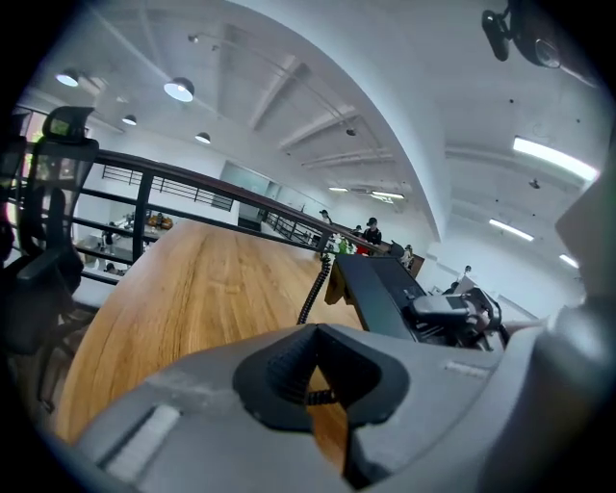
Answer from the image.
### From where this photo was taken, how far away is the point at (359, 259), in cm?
22.3 cm, roughly.

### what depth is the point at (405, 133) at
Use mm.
It's 1221 mm away.

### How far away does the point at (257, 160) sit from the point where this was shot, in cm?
It's about 520.6 cm away.

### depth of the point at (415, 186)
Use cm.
191.5 cm.

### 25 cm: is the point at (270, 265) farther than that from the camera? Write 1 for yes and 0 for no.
1

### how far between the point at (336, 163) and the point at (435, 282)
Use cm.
Just about 542.3 cm.

